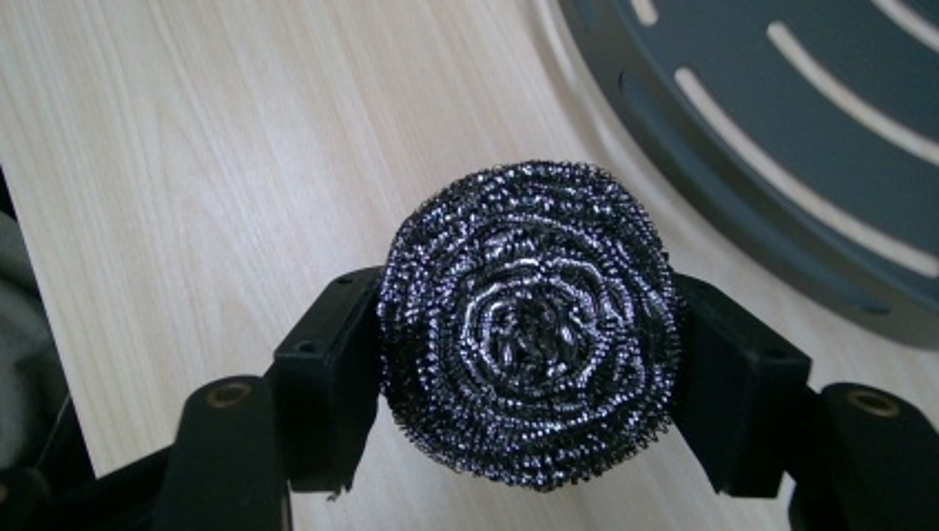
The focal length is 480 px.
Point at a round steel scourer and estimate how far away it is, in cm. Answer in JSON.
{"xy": [530, 304], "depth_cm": 6.9}
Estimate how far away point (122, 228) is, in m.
0.189
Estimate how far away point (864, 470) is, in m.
0.050
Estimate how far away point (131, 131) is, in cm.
19.3
